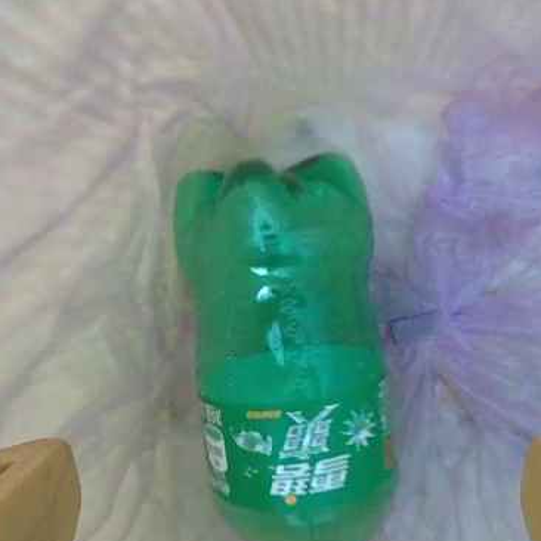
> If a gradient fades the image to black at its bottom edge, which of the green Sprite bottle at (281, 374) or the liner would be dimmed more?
the green Sprite bottle
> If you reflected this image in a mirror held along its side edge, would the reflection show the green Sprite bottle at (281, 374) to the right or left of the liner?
left
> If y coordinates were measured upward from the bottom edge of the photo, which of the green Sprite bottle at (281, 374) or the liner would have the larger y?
the liner
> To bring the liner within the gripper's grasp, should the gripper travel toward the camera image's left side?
yes
